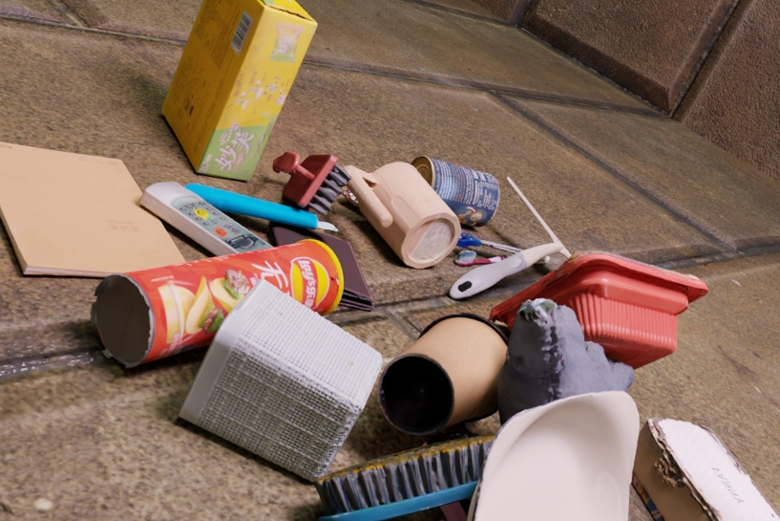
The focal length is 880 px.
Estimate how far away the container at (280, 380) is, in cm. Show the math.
Opposite edges: (209, 345), (358, 418)
True size parallel to the image plane ≈ 11.9 cm
Size in pixels = √((358 - 209)² + (418 - 345)²) = 166 px
Distance = focal length · true size / size in pixels = 880 · 11.9 / 166 = 63.1 cm
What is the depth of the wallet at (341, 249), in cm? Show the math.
Opposite edges: (271, 223), (367, 311)
True size parallel to the image plane ≈ 13.2 cm
Size in pixels = √((367 - 271)² + (311 - 223)²) = 130 px
Distance = focal length · true size / size in pixels = 880 · 13.2 / 130 = 89.4 cm
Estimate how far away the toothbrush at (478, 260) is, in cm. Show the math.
Opposite edges: (455, 259), (547, 259)
True size parallel to the image plane ≈ 11.7 cm
Size in pixels = 547 - 455 = 92 px
Distance = focal length · true size / size in pixels = 880 · 11.7 / 92 = 111.9 cm
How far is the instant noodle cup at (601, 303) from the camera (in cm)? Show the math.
Opposite edges: (511, 296), (674, 350)
True size parallel to the image plane ≈ 17.6 cm
Size in pixels = √((674 - 511)² + (350 - 296)²) = 172 px
Distance = focal length · true size / size in pixels = 880 · 17.6 / 172 = 90.0 cm
